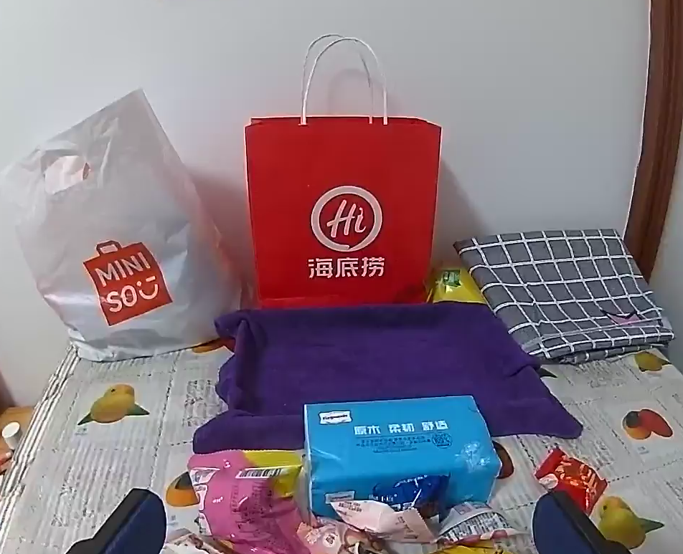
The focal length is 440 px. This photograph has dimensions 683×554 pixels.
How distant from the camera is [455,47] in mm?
580

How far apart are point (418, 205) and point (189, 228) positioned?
27.1cm

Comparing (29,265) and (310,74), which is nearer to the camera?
(29,265)

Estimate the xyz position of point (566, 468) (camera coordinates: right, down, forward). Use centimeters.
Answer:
(20.8, 16.7, 33.8)

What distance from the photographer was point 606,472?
35.2 centimetres

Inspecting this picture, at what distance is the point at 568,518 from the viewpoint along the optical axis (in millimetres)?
80

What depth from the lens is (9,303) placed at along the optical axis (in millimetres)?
612

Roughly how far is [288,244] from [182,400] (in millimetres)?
220

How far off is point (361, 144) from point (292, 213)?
4.48 inches

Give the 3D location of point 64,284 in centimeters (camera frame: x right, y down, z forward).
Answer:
(-34.0, -0.7, 46.9)

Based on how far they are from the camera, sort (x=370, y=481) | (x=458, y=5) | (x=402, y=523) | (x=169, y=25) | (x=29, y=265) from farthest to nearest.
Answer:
(x=458, y=5)
(x=169, y=25)
(x=29, y=265)
(x=370, y=481)
(x=402, y=523)

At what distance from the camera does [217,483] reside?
0.281 m

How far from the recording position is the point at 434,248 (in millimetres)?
702

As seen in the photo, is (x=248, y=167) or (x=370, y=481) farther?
(x=248, y=167)

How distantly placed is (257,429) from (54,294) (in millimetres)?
326

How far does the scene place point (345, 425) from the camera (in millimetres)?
343

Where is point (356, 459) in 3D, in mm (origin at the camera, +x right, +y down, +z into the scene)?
(11, 137, 311)

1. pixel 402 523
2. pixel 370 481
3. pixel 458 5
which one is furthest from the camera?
pixel 458 5

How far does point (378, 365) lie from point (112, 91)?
1.735 feet

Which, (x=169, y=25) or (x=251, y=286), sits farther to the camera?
(x=251, y=286)

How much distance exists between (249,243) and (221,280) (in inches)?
4.95

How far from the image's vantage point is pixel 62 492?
1.052 feet

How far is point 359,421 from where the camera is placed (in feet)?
1.137
